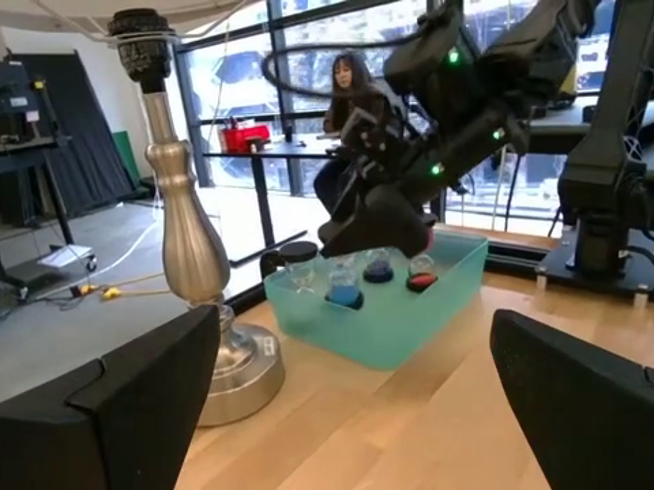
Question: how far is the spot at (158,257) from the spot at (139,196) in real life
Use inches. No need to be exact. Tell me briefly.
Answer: The spot at (139,196) and the spot at (158,257) are 81 inches apart.

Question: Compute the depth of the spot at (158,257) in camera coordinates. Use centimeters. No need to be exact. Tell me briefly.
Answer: The spot at (158,257) is at a depth of 339 centimeters.

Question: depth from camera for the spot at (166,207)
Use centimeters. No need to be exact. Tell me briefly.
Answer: The distance from the camera to the spot at (166,207) is 38 centimeters.

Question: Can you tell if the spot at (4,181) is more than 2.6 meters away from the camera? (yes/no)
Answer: Yes

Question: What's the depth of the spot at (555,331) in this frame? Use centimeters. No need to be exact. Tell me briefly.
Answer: The camera is separated from the spot at (555,331) by 9 centimeters.

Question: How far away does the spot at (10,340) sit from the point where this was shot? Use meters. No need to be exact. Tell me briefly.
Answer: Looking through the camera, the spot at (10,340) is about 2.37 meters away.

